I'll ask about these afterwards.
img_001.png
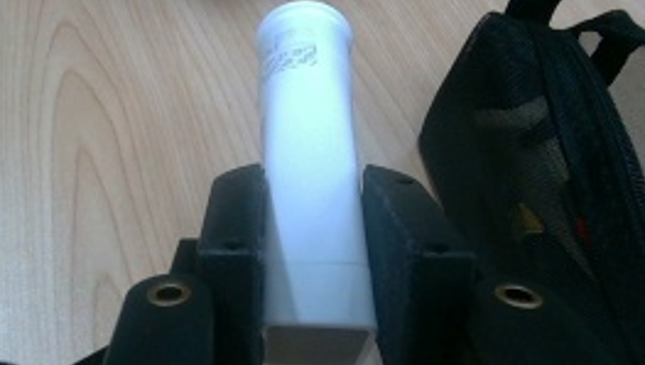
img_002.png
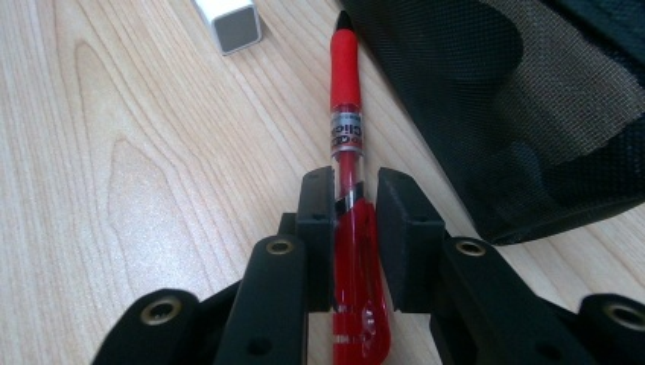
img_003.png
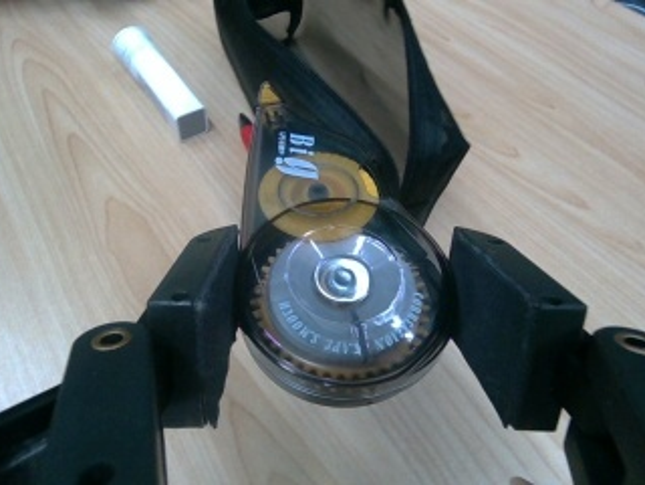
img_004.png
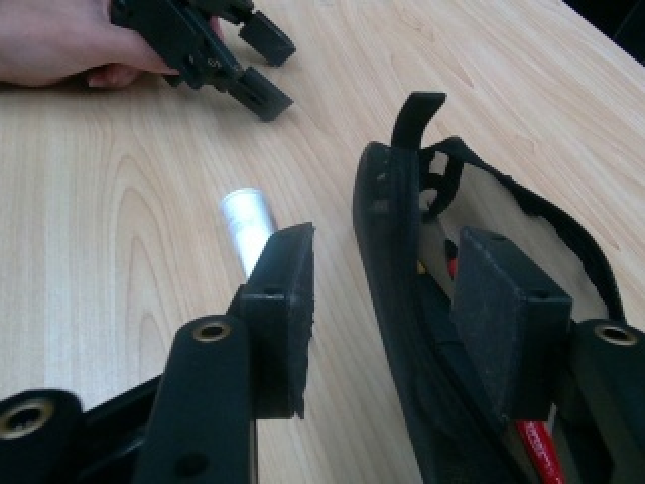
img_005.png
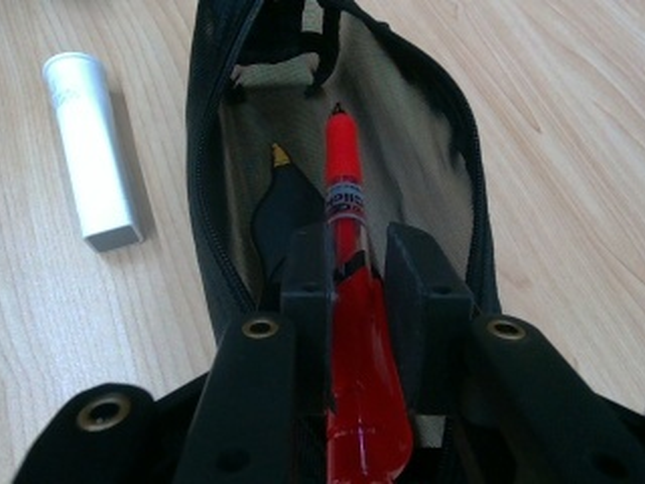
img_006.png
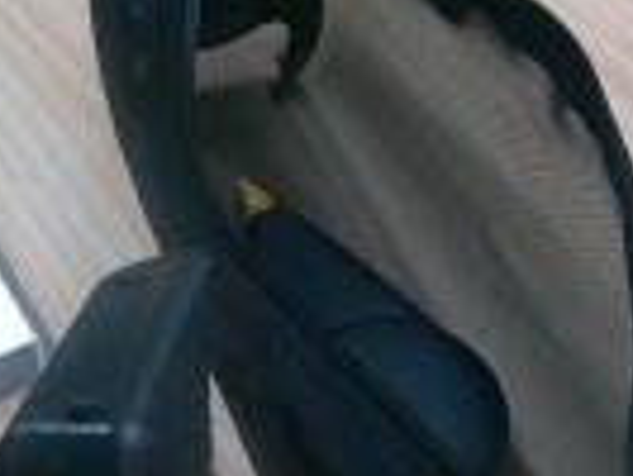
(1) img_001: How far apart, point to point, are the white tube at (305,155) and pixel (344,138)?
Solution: About 1.2 cm.
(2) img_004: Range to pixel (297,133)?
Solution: Looks like 31.3 cm.
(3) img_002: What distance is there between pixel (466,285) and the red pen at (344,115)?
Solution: I get 6.1 cm.
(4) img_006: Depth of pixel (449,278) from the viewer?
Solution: Estimated at 25.0 cm.
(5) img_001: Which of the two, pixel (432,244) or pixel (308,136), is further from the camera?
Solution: Looks like pixel (308,136).
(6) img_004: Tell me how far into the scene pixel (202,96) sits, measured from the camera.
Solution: Roughly 33.0 cm from the viewpoint.
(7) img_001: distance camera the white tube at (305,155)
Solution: That's 11.0 cm.
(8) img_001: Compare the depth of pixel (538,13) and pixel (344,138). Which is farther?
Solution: The more distant is pixel (538,13).
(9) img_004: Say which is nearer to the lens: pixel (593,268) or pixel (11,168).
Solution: Pixel (593,268) is closer to the camera.
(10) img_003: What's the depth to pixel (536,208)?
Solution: Depth: 25.6 cm.
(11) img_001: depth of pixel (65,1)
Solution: 22.0 cm.
